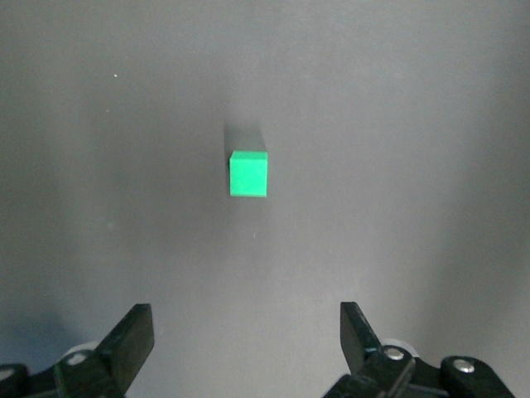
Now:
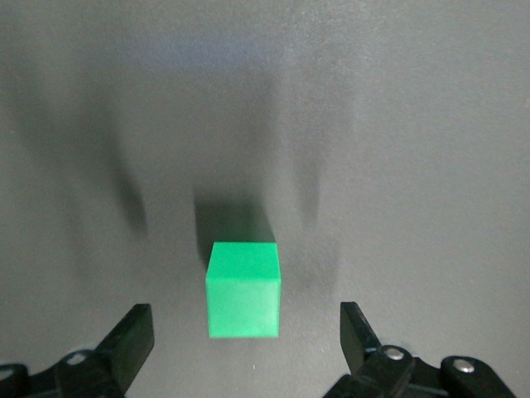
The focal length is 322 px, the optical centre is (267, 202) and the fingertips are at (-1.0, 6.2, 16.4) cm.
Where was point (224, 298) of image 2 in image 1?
[238, 170]
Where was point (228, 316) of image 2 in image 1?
[240, 180]
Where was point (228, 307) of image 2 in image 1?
[241, 175]
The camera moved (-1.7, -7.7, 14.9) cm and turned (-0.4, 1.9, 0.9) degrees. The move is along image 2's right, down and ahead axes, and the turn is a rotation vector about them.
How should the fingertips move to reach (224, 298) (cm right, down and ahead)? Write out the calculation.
Same point in image 1: (238, 170)
Lens distortion: small
Without the rotation = (238, 170) rotated by (0.4, -1.9, -0.9) degrees = (227, 168)
Disparity in y = 168 - 298 = -130 px
Pixels from centre = 168 - 202 = -34 px
Depth = (focal length · move down - pixels from centre · move ahead) / disparity = (322 · (-7.7) - (-34) · 14.9) / (-130) = (-2479.4 - (-506.6)) / (-130) = -1972.8 / (-130) = 15.2 cm
Right of the camera = (x - centre x) · depth / focal length = (224 - 267) · 15.2 / 322 = -2.0 cm
Down from the camera = (y - centre y) · depth / focal length = (298 - 202) · 15.2 / 322 = 4.5 cm
From the fingertips = (right, down, depth) - fingertips = (-2.0, 4.5, 15.2) - (-1.0, 6.2, 16.4) = (-1.0, -1.7, -1.2) cm
Is that point where the fingertips would close? maybe
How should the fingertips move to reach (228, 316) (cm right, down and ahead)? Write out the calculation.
Same point in image 1: (240, 180)
Lens distortion: small
Without the rotation = (240, 180) rotated by (0.4, -1.9, -0.9) degrees = (229, 178)
Disparity in y = 178 - 316 = -138 px
Pixels from centre = 178 - 202 = -24 px
Depth = (focal length · move down - pixels from centre · move ahead) / disparity = (322 · (-7.7) - (-24) · 14.9) / (-138) = (-2479.4 - (-357.6)) / (-138) = -2121.8 / (-138) = 15.4 cm
Right of the camera = (x - centre x) · depth / focal length = (228 - 267) · 15.4 / 322 = -1.9 cm
Down from the camera = (y - centre y) · depth / focal length = (316 - 202) · 15.4 / 322 = 5.5 cm
From the fingertips = (right, down, depth) - fingertips = (-1.9, 5.5, 15.4) - (-1.0, 6.2, 16.4) = (-0.9, -0.7, -1.0) cm
Is that point where the fingertips would close? yes
